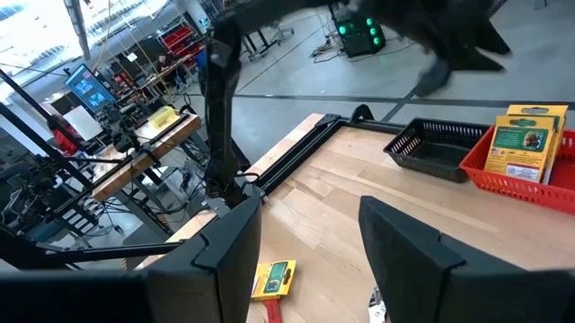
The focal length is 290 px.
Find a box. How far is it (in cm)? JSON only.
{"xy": [524, 137], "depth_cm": 42.1}
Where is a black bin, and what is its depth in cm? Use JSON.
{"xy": [428, 149], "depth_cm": 59.8}
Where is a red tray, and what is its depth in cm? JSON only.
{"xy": [553, 196], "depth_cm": 37.2}
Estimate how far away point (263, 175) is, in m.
0.82
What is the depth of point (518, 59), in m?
2.22
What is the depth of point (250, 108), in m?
4.52
